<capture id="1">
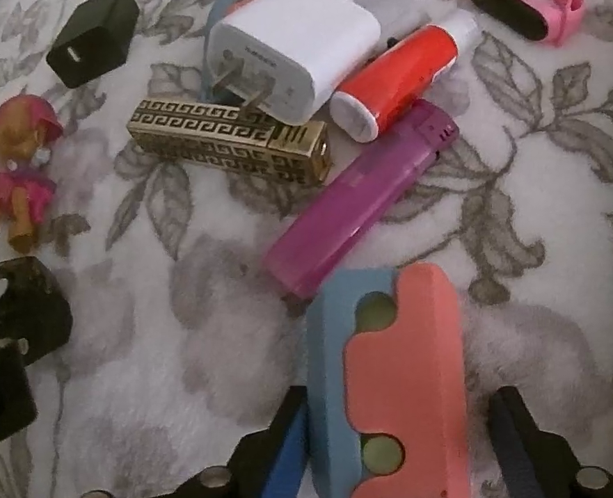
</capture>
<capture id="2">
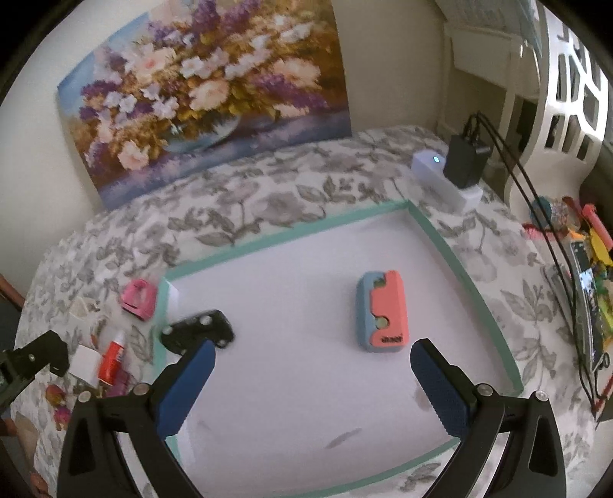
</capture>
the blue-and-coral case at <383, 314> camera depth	181mm
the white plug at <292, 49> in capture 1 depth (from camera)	115mm
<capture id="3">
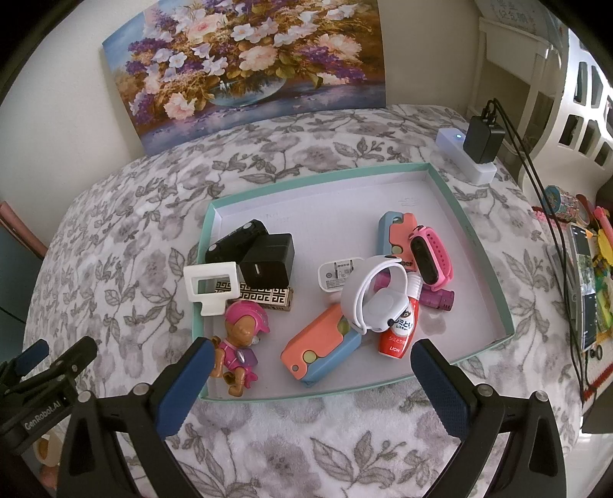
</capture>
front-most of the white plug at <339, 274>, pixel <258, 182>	The white plug at <339, 274>
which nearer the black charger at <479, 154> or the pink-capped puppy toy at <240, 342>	The pink-capped puppy toy
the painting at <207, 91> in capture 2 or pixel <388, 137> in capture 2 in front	The painting at <207, 91> in capture 2
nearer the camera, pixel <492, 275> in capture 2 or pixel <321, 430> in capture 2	Pixel <321, 430> in capture 2
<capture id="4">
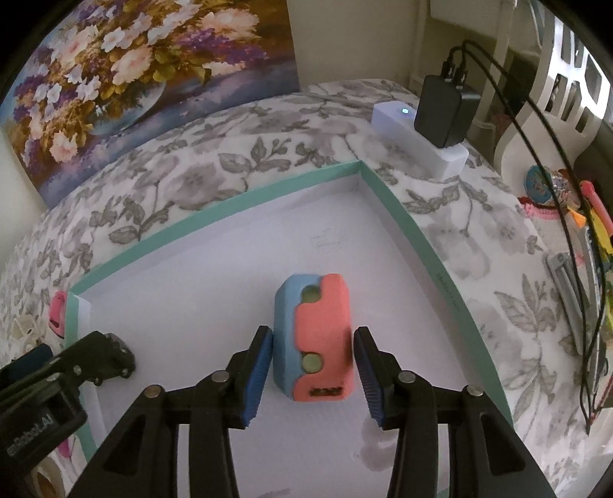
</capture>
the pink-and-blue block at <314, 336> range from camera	116mm
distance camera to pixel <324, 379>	106mm
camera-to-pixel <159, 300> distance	153mm
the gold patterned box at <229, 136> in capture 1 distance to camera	141mm
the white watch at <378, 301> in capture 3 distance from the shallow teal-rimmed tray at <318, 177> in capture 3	166mm
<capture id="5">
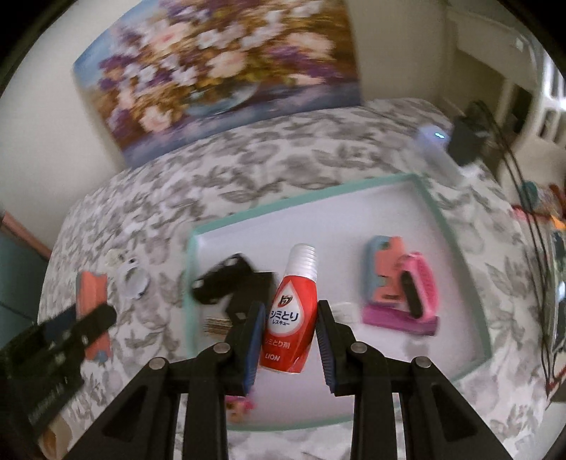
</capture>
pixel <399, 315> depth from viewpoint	179mm
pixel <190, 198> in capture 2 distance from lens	353mm
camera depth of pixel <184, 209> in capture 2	337mm
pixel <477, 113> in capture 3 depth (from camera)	369mm
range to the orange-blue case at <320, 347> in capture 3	183mm
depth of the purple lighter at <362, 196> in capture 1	134mm
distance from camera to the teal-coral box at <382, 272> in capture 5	190mm
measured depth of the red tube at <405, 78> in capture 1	134mm
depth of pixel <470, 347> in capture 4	113mm
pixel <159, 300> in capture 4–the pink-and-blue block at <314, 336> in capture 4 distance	124mm
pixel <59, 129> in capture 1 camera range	192mm
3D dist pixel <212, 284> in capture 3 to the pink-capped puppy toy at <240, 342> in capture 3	90mm
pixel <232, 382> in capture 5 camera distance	64mm
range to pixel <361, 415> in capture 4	115mm
